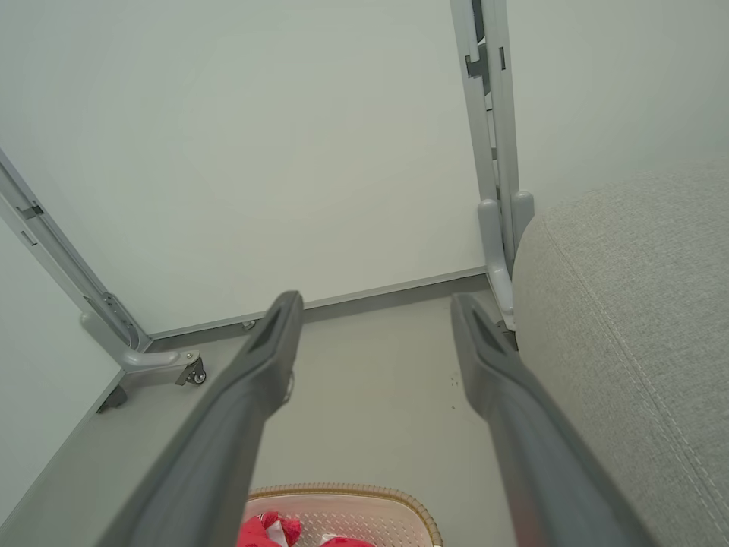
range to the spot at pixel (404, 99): 669 mm.
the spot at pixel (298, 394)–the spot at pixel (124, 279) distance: 551 mm.
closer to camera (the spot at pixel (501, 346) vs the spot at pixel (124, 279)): The spot at pixel (501, 346).
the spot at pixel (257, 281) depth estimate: 914 mm.
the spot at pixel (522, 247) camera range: 512 mm.
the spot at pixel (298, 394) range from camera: 795 mm.
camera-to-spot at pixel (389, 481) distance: 586 mm.
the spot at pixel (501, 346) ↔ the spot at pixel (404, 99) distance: 669 mm.
